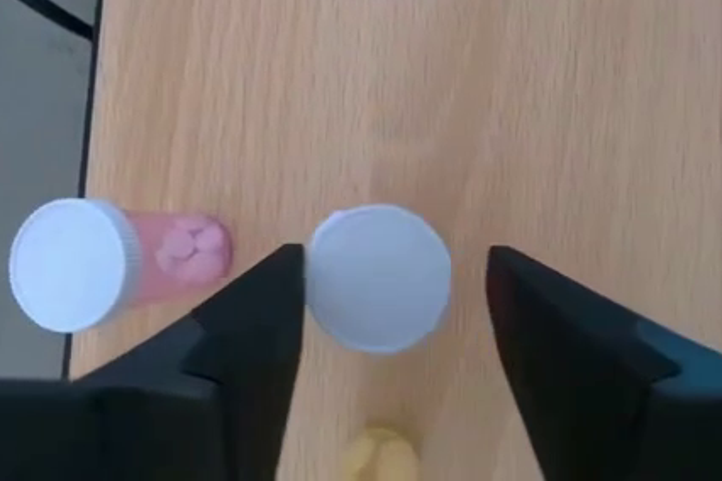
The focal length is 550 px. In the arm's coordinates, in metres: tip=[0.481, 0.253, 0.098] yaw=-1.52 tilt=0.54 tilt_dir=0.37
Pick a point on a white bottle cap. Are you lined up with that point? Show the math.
White bottle cap: at (378, 278)
Where the gripper would land: (397, 277)
Offset right in the picture ≈ -0.002 m
Offset up in the picture ≈ 0.000 m
Picture right, in the arm's axes = (cos(yaw), sin(yaw)) = (cos(-1.52), sin(-1.52)) = (0.051, -0.999)
Picture up, in the arm's axes = (-sin(yaw), cos(yaw)) = (0.999, 0.051)
Move = offset right · picture right + offset up · picture up = -0.002 · (0.051, -0.999) + 0.000 · (0.999, 0.051) = (0.000, 0.002) m
New position = tip + move = (0.481, 0.253) + (0.000, 0.002) = (0.481, 0.255) m
Length of the move = √(0.000² + 0.002²) = 0.002 m
Lined up (within 0.02 m)? 0.002 < 0.02, so yes
